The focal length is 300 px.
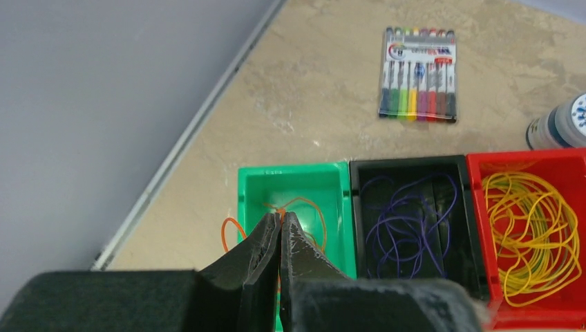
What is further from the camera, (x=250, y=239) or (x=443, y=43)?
(x=443, y=43)

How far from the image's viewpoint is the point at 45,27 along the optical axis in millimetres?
259

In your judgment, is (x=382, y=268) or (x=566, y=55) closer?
(x=382, y=268)

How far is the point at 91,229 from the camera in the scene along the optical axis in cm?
40.8

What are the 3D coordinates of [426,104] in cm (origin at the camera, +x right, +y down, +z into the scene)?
(17.1, -8.6, 39.2)

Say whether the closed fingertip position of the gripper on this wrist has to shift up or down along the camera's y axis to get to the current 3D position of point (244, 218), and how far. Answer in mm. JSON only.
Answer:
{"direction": "down", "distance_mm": 27}

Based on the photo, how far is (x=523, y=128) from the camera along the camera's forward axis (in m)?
0.383

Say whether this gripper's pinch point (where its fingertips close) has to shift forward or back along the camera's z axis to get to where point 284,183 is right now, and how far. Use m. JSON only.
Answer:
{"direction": "forward", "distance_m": 0.210}

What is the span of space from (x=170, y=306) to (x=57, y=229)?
442mm

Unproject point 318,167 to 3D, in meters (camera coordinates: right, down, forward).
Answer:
(0.022, -0.002, 0.320)

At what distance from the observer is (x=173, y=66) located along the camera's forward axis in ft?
1.305

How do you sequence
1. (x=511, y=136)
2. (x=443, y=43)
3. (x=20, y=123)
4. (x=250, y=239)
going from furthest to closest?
(x=443, y=43) > (x=511, y=136) > (x=20, y=123) > (x=250, y=239)

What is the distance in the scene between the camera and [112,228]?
439 millimetres

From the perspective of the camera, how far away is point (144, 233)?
407mm

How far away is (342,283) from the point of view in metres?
0.032

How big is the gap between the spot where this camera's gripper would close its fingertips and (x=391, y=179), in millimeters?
239

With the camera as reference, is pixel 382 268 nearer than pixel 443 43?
Yes

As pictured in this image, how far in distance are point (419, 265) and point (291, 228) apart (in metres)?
0.293

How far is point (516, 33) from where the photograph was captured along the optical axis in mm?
416

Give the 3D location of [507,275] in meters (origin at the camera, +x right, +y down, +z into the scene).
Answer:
(0.216, 0.110, 0.302)

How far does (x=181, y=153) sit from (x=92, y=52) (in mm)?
171

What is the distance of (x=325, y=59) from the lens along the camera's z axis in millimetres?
440

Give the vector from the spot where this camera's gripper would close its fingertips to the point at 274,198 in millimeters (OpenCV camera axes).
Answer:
(-22, 14, 246)

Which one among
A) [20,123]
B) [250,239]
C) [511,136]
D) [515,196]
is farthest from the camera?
[511,136]

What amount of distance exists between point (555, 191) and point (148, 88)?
49.0 cm

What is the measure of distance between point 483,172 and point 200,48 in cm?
40.0

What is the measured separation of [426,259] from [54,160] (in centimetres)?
43.5
